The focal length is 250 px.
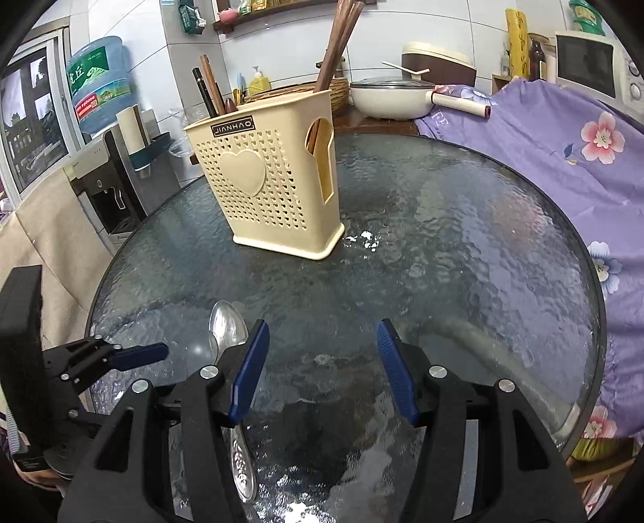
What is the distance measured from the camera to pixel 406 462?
10.9cm

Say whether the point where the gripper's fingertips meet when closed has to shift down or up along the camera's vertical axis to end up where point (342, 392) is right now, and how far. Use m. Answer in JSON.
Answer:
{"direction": "down", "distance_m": 0.056}

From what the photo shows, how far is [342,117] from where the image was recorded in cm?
76.8

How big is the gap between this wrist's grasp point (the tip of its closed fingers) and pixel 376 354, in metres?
0.068

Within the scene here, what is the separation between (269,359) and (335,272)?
0.104 m

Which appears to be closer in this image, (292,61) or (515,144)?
(515,144)

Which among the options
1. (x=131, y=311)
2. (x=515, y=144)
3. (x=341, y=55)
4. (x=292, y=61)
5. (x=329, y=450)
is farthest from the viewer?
(x=292, y=61)

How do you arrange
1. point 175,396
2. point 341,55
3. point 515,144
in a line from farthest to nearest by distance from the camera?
point 515,144 > point 341,55 > point 175,396

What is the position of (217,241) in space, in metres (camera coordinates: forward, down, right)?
(0.318, -0.025, -0.144)

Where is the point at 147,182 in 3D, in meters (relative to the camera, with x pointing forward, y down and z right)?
(0.749, -0.300, -0.674)

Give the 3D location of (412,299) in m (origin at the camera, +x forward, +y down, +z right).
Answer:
(0.203, 0.034, 0.079)

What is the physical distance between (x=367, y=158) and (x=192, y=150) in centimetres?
69.9

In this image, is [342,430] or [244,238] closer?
[342,430]

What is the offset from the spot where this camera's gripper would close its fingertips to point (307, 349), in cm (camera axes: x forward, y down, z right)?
(5.6, 3.4, -1.2)

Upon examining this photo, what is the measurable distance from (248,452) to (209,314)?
141 millimetres

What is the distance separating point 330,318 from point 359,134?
553mm

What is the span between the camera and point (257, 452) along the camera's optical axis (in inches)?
4.99

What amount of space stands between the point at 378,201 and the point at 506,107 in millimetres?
641

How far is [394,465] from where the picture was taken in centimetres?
11.0

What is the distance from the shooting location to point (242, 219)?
0.270 m

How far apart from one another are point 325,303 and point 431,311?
9.2 cm

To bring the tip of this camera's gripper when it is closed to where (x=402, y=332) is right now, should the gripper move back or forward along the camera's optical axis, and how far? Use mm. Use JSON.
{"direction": "forward", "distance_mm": 53}

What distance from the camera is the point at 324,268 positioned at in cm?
24.8

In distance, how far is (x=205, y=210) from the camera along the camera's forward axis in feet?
1.311

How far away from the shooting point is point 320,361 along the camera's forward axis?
0.577ft

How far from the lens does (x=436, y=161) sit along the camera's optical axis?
0.411m

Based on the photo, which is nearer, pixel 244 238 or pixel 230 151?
pixel 230 151
